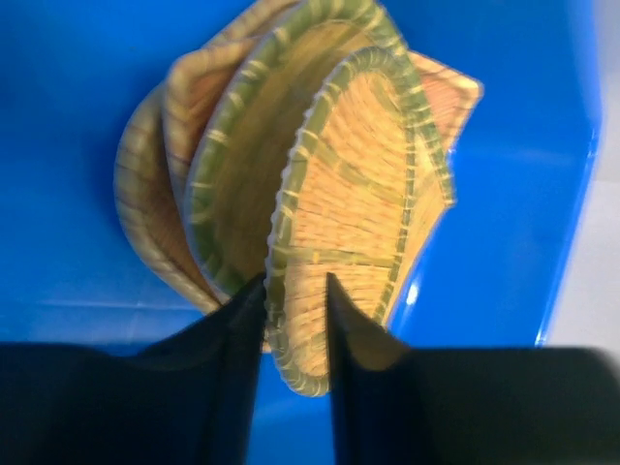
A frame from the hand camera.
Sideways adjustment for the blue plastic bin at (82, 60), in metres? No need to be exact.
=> 0.09 m left
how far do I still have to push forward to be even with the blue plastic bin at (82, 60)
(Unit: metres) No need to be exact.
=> around 0.08 m
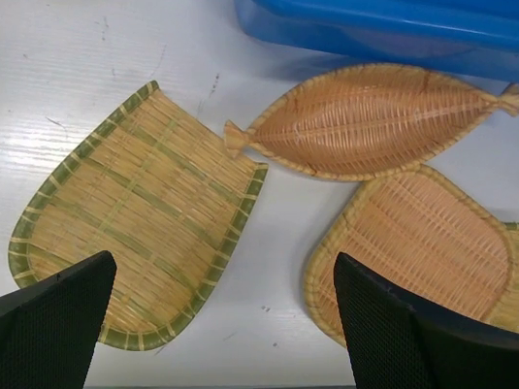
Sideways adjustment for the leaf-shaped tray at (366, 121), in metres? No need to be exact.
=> 0.13 m right
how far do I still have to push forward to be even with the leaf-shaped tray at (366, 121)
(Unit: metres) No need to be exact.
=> around 0.23 m
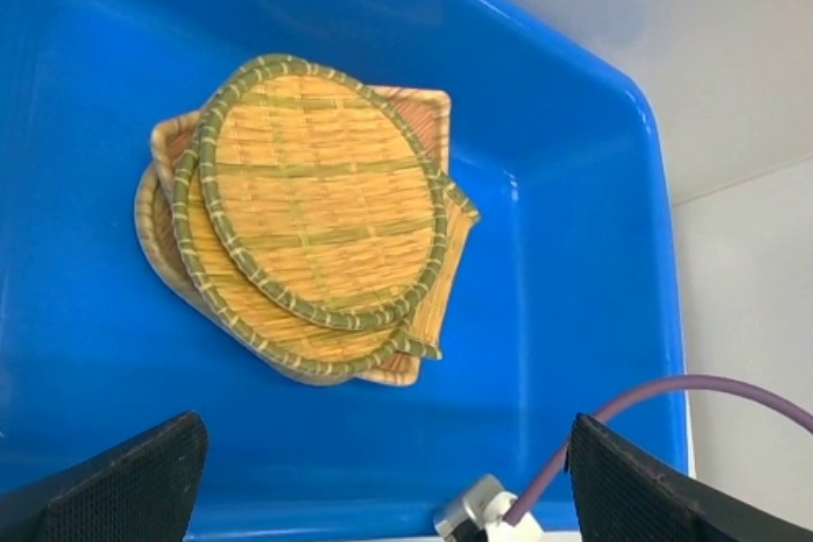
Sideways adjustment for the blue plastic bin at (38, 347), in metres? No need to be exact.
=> 0.20 m left
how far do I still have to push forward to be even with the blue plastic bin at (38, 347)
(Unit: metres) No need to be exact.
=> around 0.15 m
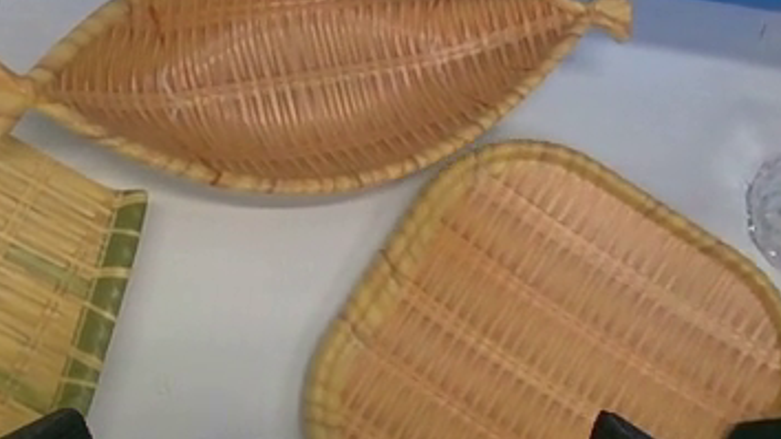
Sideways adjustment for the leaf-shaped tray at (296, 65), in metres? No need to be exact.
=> 0.03 m left
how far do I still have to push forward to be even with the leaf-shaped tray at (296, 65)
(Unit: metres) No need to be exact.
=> around 0.25 m
